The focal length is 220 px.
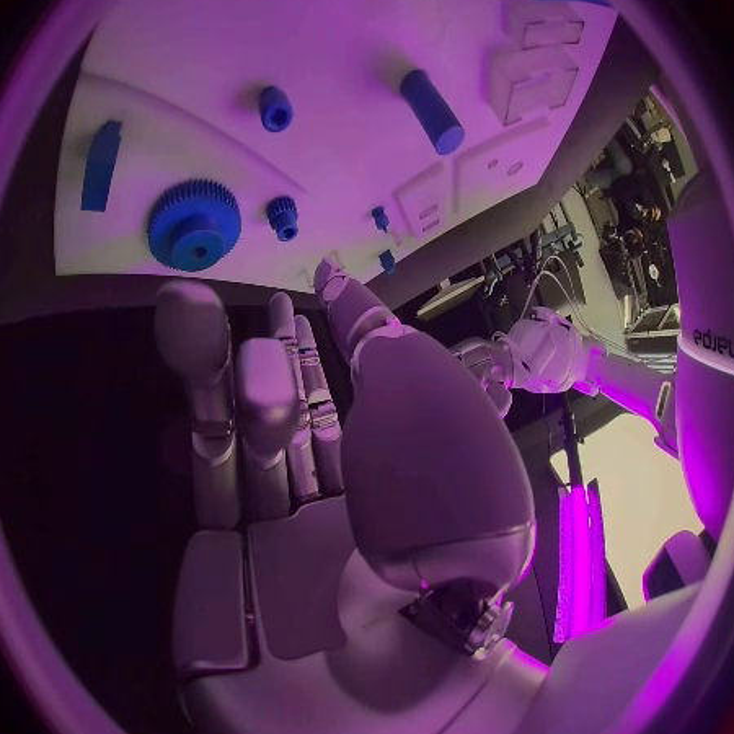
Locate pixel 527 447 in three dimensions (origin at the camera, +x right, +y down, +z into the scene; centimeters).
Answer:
(194.1, 77.5, 219.9)

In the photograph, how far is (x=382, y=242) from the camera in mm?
280

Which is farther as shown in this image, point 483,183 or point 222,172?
point 483,183

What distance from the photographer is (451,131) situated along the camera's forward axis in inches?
3.04

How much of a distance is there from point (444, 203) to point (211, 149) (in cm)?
24.0

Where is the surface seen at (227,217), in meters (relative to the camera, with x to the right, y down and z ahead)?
(-0.087, -0.076, 0.110)

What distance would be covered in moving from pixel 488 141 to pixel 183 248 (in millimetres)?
262

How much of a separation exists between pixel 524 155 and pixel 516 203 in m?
0.169

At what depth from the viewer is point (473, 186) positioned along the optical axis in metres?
0.212

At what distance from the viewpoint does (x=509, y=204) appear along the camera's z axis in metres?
0.304

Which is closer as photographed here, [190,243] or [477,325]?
[190,243]

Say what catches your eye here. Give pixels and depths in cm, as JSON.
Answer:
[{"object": "blue gear", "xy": [194, 222], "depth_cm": 9.3}]

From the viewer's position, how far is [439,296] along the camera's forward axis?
1.595 metres

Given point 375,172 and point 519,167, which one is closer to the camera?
point 375,172

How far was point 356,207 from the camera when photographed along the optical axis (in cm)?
18.9

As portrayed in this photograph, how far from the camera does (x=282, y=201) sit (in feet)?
0.447

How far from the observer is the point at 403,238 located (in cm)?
29.3

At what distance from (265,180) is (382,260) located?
8.68 inches
